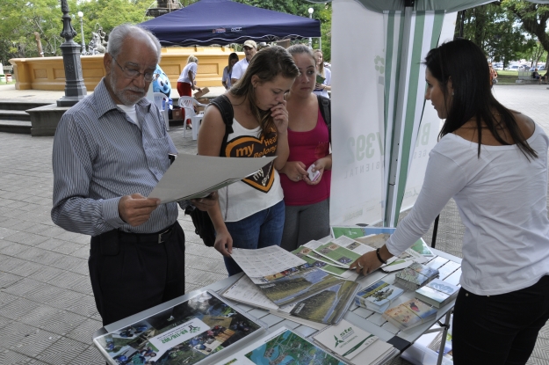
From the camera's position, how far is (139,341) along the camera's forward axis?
121 cm

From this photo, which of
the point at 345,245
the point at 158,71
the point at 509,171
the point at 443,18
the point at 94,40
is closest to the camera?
the point at 509,171

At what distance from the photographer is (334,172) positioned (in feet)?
7.59

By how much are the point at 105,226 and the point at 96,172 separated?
22cm

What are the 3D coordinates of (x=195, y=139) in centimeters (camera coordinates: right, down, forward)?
(-166, -90, 848)

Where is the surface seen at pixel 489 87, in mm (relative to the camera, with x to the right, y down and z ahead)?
(680, -300, 1274)

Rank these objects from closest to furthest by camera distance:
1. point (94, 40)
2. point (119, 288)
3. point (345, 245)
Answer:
point (119, 288) < point (345, 245) < point (94, 40)

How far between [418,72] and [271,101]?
3.82 feet

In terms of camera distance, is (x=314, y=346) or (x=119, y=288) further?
(x=119, y=288)

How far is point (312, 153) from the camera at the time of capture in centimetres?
226

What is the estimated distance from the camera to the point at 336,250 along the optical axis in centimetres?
184

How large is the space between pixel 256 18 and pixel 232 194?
19.8 feet

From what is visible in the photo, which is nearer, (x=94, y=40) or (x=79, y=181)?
(x=79, y=181)

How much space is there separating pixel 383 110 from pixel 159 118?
140 cm

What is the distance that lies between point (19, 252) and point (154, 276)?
9.51ft

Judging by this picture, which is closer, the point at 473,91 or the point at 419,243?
the point at 473,91

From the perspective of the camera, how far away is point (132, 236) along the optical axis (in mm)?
1527

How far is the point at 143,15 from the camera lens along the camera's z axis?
91.7 feet

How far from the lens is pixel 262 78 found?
1821 millimetres

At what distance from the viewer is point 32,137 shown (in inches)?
368

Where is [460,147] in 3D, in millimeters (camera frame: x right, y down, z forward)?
(552, -104, 1197)

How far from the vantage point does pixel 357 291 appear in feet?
5.02

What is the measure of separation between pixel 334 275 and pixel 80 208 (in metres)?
0.97
